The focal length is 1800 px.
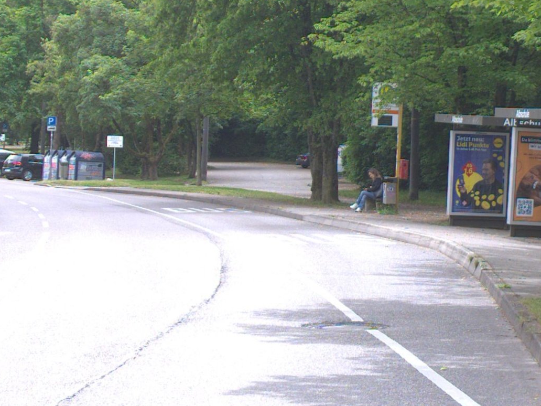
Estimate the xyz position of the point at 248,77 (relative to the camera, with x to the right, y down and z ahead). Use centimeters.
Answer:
(-75, -422, 6067)

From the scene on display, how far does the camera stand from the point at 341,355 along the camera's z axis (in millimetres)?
14026

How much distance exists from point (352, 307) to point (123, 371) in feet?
20.5

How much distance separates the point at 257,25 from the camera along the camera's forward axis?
181ft

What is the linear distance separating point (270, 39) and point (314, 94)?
3499 millimetres

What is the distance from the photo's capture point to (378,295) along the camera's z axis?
20.4 metres

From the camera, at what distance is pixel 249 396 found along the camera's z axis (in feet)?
38.0

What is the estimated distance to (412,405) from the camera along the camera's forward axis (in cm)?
1121

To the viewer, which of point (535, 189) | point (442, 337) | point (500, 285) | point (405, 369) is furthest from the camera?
point (535, 189)

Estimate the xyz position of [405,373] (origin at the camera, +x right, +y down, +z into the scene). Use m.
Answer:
(0.97, 1.22, 12.95)

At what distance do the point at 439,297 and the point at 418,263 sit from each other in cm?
629

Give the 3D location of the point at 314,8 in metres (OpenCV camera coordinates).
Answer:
(1.29, -5.70, 52.98)

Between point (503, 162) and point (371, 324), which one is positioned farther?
point (503, 162)

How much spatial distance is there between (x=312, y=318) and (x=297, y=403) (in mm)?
6435

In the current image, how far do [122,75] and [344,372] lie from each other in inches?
2363

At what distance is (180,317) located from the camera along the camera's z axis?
692 inches

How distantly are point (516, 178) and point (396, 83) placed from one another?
825cm

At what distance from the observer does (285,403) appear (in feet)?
37.0

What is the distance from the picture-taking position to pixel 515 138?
39.8m

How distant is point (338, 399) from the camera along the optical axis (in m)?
11.4

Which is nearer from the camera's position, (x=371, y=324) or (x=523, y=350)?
(x=523, y=350)

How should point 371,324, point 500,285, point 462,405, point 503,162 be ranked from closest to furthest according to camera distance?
1. point 462,405
2. point 371,324
3. point 500,285
4. point 503,162

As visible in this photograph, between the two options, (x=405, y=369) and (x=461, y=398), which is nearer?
(x=461, y=398)
